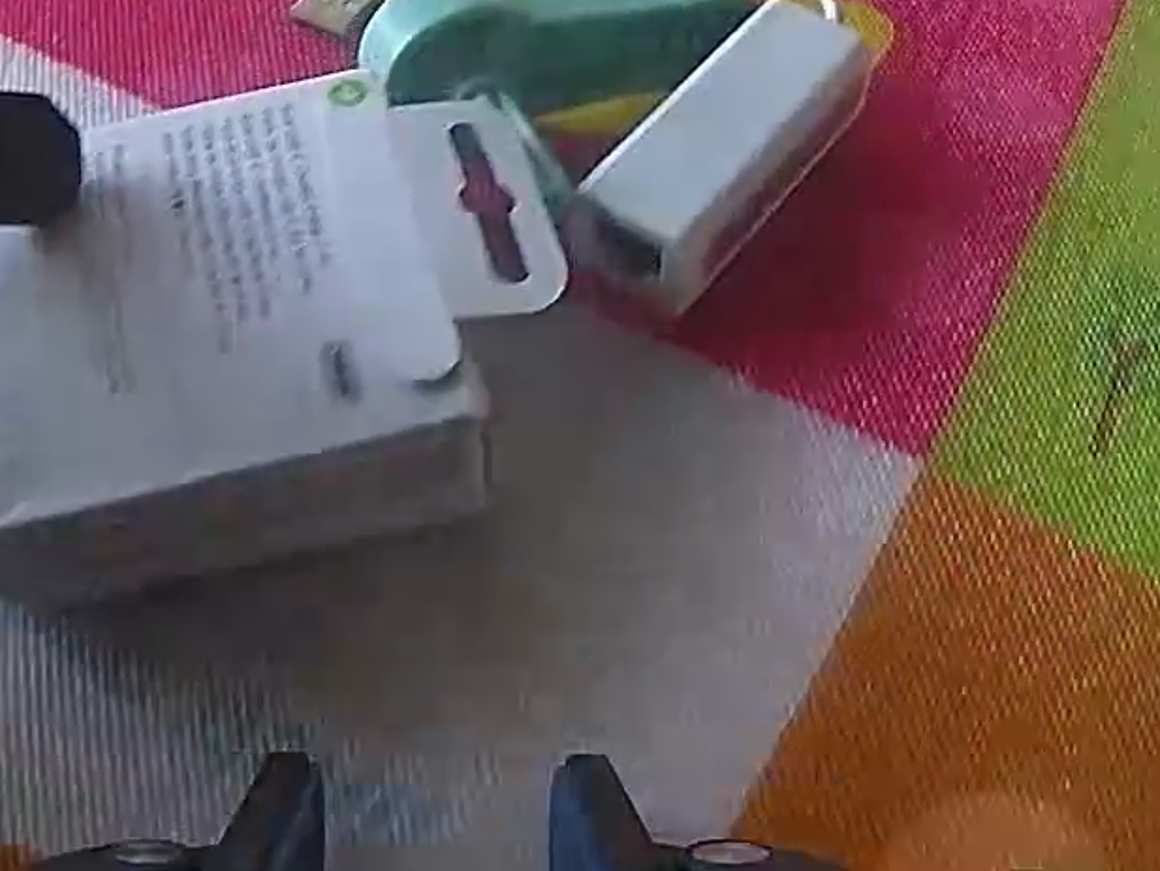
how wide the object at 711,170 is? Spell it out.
two centimetres
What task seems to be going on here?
The gripper seems to be moving over a few small items on the cloth, perhaps to pick one up.
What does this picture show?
A two-fingered gripper is above a colourful patterned cloth or mat that has a white box with a hanging tab, a smaller white block-shaped item and a teal object on it.
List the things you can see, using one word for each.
box, block, cloth, gripper
